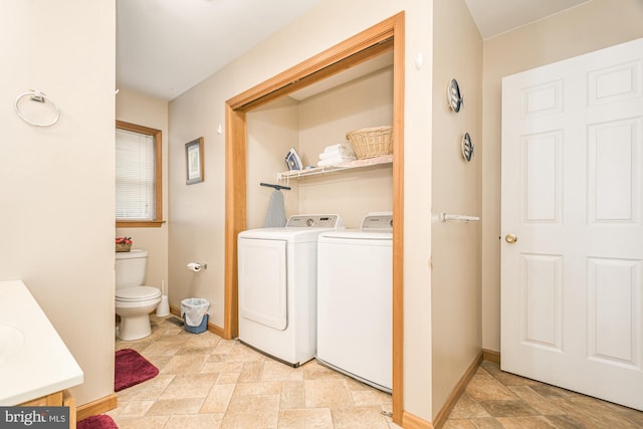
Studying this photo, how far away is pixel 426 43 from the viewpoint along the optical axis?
1443 mm

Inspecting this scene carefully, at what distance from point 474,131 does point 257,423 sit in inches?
89.7

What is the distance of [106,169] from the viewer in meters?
1.64

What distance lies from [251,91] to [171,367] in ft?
7.09

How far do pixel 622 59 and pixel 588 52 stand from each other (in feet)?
0.78

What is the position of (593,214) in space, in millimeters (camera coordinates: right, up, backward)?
(1640, 0, -1782)

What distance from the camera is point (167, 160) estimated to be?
11.4ft

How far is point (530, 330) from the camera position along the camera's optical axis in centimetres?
198

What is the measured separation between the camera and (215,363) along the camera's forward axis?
7.09 ft

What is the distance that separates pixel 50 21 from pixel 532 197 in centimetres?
293

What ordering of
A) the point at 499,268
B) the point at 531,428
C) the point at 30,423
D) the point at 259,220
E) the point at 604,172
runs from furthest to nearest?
1. the point at 259,220
2. the point at 499,268
3. the point at 604,172
4. the point at 531,428
5. the point at 30,423

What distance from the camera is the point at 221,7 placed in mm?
1960

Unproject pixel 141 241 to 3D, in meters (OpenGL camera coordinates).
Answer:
(-1.99, -0.30, -3.27)

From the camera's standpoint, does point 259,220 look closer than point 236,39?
No

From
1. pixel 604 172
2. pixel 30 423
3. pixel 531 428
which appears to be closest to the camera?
pixel 30 423

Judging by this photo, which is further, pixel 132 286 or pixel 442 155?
pixel 132 286

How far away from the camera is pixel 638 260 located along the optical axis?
165 centimetres

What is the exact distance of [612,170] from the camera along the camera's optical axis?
1.73 m

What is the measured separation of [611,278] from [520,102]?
122cm

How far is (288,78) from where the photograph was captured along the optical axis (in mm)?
2123

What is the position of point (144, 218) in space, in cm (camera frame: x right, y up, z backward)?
(-203, -5, -338)

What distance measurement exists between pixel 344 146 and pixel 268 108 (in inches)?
38.9
